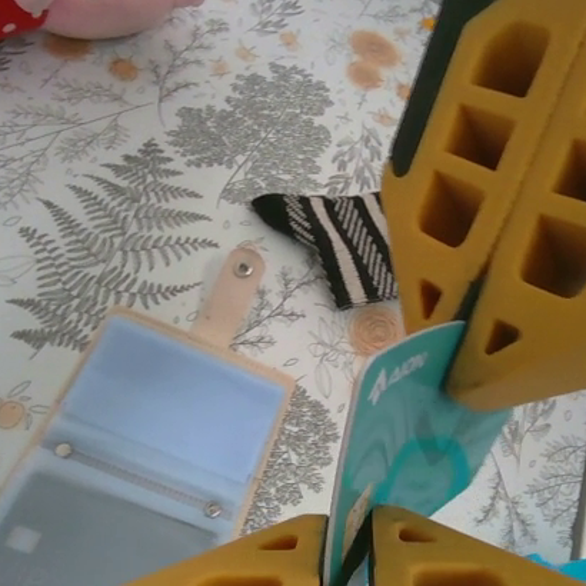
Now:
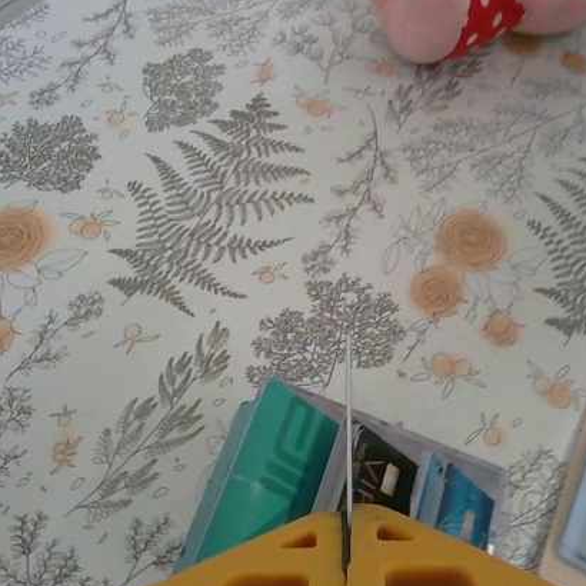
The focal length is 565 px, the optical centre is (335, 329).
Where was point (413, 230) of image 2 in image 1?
out of view
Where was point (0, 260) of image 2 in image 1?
out of view
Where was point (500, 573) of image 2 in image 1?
on the gripper
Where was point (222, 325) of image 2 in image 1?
out of view
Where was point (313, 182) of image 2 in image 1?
out of view
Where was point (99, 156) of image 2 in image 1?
out of view
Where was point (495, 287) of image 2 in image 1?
out of view
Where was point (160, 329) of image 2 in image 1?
out of view
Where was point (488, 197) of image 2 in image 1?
out of view
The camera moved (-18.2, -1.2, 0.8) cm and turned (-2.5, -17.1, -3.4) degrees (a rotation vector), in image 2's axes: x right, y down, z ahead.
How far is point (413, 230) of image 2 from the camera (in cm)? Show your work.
In image 1: out of view, so can't triangulate
Depth by eye ≈ 31.9 cm
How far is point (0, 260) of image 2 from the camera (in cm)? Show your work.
In image 1: out of view, so can't triangulate
Depth by eye ≈ 29.3 cm
